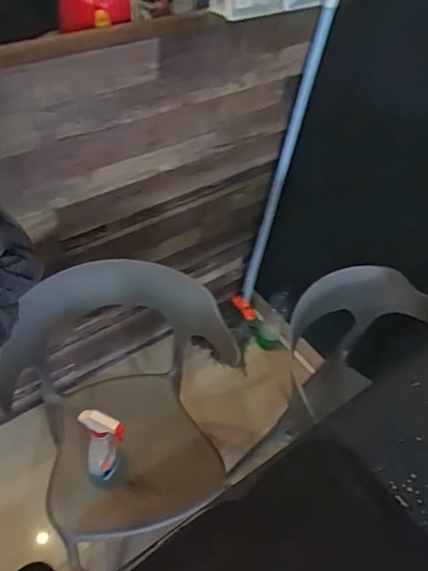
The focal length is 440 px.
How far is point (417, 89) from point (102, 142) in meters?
0.829

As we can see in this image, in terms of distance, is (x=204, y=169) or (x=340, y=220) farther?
(x=340, y=220)

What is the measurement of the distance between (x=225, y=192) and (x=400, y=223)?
1.917 feet

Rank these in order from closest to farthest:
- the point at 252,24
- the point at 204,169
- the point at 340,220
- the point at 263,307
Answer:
1. the point at 252,24
2. the point at 204,169
3. the point at 340,220
4. the point at 263,307

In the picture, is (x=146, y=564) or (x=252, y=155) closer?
(x=146, y=564)

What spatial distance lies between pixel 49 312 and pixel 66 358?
1.191ft

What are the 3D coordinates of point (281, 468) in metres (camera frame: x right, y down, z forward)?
(0.106, 0.290, 0.688)

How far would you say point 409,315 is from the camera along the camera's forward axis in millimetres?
1135

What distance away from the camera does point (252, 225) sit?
5.211 ft

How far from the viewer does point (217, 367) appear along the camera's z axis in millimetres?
1719

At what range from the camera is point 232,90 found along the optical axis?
112.7cm

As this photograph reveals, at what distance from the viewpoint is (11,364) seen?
4.092 ft

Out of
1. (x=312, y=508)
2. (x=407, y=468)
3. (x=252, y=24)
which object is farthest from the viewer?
(x=252, y=24)

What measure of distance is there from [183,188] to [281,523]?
900mm

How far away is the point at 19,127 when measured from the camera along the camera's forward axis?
83.3 centimetres

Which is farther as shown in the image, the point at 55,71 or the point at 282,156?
the point at 282,156

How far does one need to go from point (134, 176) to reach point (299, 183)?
1.998ft

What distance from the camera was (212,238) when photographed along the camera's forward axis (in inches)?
59.06

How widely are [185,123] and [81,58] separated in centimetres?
35.2

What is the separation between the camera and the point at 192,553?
60.1 cm

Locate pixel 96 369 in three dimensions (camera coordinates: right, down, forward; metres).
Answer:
(-0.435, 0.310, 1.580)

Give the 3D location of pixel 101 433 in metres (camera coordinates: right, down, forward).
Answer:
(-0.218, 0.285, 0.817)

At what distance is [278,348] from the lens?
1735 mm
